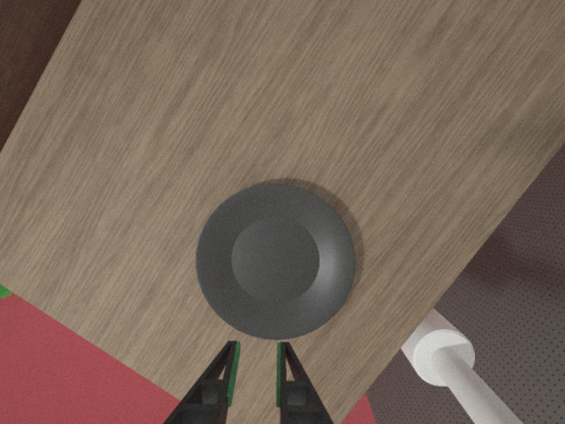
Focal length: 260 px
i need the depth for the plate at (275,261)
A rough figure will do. About 40 centimeters.
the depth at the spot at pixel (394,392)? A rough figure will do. About 73 centimeters.
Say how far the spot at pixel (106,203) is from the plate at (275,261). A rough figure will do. About 27 centimeters.
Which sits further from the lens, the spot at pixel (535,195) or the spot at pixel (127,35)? The spot at pixel (535,195).
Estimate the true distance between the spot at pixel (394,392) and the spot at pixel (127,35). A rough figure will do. About 98 centimeters.
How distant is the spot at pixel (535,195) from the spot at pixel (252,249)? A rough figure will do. About 79 centimeters.
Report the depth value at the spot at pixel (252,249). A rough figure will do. About 40 centimeters.
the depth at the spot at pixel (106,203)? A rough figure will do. About 40 centimeters.
